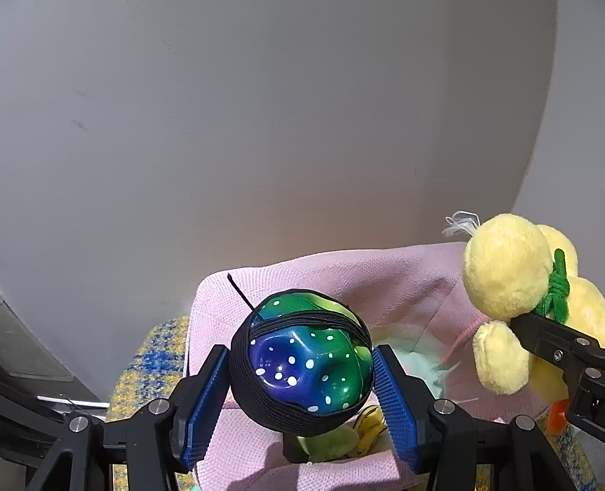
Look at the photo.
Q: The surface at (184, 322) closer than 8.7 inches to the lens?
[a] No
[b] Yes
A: a
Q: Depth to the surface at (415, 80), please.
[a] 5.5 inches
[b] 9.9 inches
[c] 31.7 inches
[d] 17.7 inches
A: b
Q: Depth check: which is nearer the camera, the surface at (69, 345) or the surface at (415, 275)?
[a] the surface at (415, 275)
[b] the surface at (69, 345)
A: a
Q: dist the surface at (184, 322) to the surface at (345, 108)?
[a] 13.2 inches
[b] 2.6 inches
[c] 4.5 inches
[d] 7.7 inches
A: a
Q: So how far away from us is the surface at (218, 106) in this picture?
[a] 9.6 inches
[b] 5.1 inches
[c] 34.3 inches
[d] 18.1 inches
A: a
